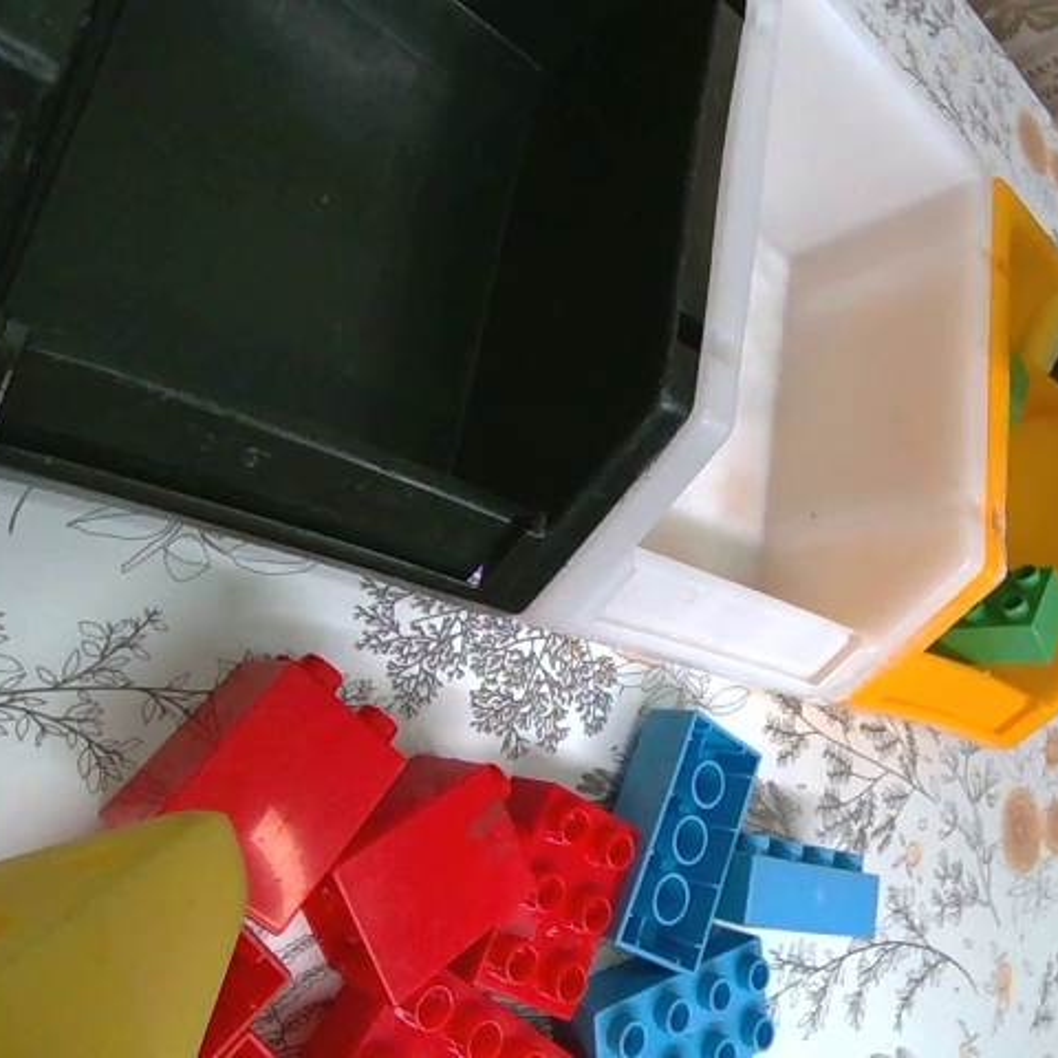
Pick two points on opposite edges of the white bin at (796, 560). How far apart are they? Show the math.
Real size ≈ 18.3 cm
Edge pixels: (723, 674), (931, 109)
Size in the image = √((931 − 723)² + (674 − 109)²) = 602 px
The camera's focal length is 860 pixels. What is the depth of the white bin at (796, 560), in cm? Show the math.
Depth = focal length × real size / size in the image = 860 × 18.3 / 602 = 26.1 cm
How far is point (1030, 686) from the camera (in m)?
0.335
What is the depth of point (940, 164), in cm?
27.3
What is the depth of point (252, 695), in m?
0.160
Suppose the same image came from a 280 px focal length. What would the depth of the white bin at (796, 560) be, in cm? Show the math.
Depth = focal length × real size / size in the image = 280 × 18.3 / 602 = 8.5 cm
